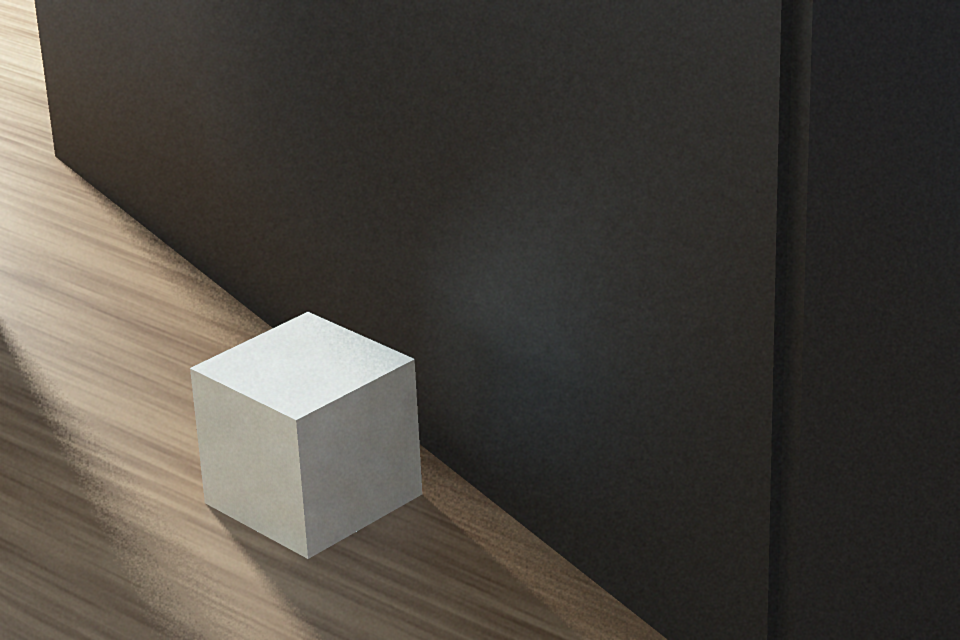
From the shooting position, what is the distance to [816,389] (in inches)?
23.29

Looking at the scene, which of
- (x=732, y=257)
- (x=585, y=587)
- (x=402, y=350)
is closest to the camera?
(x=732, y=257)

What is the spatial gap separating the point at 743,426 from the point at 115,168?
40.9 centimetres

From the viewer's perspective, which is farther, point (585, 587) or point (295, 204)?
point (295, 204)

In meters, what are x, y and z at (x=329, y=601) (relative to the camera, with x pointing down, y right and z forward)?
(0.084, -0.045, 0.698)

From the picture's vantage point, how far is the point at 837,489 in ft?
2.003

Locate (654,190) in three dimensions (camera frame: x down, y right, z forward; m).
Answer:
(-0.034, 0.046, 0.614)

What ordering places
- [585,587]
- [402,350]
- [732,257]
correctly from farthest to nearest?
[402,350] > [585,587] > [732,257]

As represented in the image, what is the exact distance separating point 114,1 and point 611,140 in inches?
13.03

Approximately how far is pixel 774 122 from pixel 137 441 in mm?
305

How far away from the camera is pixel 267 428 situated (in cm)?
70.8

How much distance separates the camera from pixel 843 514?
61.6 cm

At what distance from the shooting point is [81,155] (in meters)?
0.975

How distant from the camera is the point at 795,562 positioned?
0.613 m

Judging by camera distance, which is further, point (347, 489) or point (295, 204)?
point (295, 204)

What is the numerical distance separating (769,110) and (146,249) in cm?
41.0

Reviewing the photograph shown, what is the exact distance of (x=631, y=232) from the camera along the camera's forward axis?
629 millimetres

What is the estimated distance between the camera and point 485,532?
2.389 feet

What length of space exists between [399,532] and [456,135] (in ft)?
0.417

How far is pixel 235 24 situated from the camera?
80.7 centimetres

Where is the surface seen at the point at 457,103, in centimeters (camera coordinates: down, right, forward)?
(-6.4, -0.7, 69.0)

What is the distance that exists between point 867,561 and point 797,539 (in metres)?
0.030

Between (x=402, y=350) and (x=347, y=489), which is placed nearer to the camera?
(x=347, y=489)
